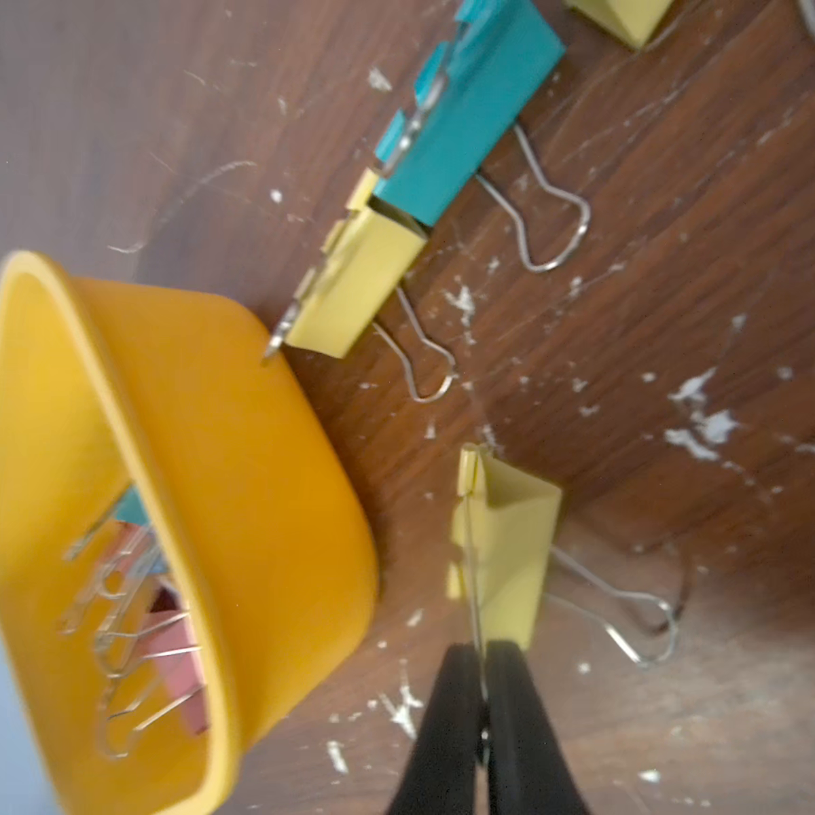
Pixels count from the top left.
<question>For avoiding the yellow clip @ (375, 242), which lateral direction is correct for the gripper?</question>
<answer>Right.</answer>
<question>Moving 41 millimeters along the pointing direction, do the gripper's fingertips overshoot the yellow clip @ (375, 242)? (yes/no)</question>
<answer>No.</answer>
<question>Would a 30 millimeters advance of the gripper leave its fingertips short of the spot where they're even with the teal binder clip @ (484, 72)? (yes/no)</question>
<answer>Yes.</answer>
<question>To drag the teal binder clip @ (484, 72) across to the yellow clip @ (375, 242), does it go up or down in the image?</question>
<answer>Down.</answer>
